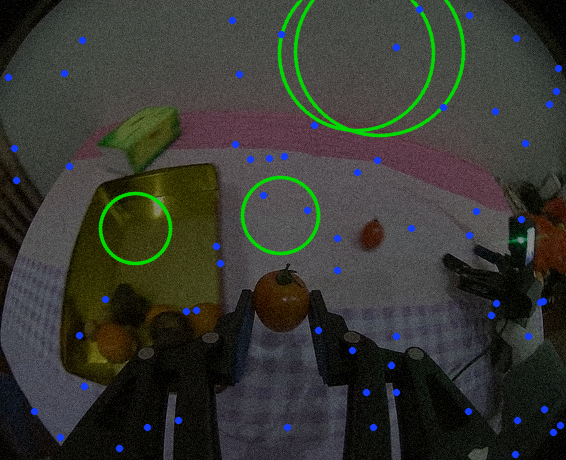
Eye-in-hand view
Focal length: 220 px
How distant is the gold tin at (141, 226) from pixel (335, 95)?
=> About 0.425 meters.
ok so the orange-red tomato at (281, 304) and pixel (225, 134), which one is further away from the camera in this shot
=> Pixel (225, 134).
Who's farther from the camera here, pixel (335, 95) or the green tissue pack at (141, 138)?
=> Pixel (335, 95).
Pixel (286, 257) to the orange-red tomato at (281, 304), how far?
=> About 0.136 meters.
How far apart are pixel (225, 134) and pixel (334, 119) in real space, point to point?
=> About 0.238 meters.
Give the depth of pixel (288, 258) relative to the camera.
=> About 0.237 meters.
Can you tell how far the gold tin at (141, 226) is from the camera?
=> About 0.235 meters.
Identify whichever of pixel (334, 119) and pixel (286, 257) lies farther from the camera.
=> Pixel (334, 119).
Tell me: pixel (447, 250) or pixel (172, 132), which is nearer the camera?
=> Pixel (447, 250).
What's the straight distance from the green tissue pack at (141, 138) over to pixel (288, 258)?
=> About 0.284 meters.
